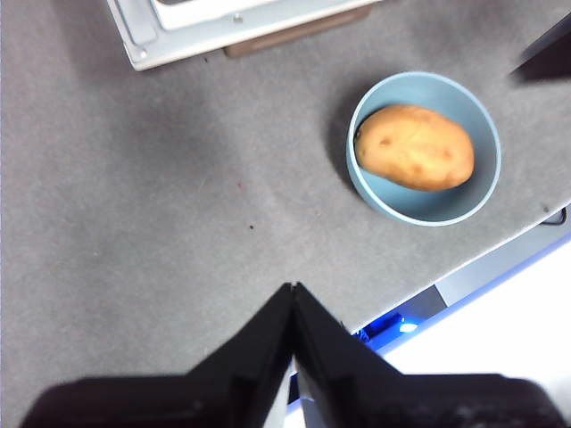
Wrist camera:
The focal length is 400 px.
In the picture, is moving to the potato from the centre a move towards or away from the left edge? away from
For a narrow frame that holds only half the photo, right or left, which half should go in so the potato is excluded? left
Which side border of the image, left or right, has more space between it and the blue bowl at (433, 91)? left
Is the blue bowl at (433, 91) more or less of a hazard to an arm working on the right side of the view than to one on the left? more
